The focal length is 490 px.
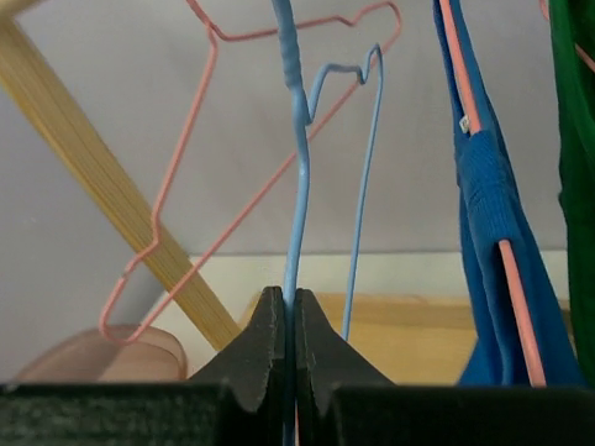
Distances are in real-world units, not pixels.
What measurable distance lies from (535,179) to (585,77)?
1.049ft

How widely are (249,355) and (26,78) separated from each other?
18.54 inches

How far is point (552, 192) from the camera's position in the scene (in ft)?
2.053

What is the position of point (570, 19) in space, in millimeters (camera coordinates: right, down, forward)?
(185, -138, 329)

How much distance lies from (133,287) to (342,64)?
2.117ft

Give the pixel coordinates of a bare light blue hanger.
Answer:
(301, 143)

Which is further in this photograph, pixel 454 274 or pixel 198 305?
pixel 454 274

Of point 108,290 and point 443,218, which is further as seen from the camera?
point 108,290

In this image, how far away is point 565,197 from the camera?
389 millimetres

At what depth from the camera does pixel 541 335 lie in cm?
25.4

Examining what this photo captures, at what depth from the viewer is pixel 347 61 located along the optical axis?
2.002ft

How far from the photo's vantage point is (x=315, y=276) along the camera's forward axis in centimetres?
85.1

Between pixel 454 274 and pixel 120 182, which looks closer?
pixel 120 182

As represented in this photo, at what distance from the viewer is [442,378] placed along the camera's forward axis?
1.934ft

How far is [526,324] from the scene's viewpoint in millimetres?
179

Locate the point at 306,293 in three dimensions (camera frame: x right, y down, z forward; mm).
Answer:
(3, 20, 139)

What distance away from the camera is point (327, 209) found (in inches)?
31.82

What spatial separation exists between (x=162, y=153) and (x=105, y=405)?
879 mm
